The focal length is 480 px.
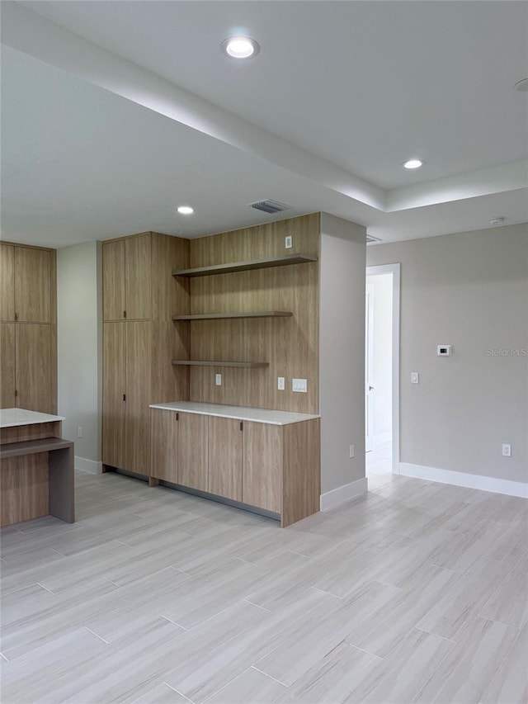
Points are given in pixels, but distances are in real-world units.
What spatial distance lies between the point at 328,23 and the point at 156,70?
0.88m

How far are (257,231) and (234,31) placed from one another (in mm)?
2584

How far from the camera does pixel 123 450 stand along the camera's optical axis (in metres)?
5.22

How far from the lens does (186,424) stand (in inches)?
179

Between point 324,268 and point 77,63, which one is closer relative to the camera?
point 77,63

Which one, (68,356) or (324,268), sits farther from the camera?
(68,356)

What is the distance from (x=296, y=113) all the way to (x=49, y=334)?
173 inches

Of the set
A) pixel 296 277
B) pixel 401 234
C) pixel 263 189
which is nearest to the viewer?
pixel 263 189

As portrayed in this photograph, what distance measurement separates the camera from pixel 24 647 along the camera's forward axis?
7.63 ft

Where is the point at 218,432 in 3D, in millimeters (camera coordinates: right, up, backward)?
(-400, -699, -4238)

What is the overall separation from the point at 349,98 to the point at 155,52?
1.05 metres

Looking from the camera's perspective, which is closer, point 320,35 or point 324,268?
point 320,35

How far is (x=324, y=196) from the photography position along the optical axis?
3.77 metres

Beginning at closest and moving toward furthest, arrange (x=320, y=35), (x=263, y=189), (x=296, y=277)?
(x=320, y=35) < (x=263, y=189) < (x=296, y=277)

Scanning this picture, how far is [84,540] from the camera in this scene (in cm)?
358

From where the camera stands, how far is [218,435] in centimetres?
424

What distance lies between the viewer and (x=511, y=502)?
447 centimetres

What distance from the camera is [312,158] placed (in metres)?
3.41

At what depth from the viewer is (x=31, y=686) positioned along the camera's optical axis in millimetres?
2049

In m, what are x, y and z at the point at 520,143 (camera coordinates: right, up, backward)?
(1.71, 1.39, -3.23)

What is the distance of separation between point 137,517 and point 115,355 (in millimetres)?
1950

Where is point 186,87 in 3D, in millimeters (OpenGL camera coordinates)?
(-406, 1379, -2525)

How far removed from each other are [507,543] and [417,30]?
3330mm
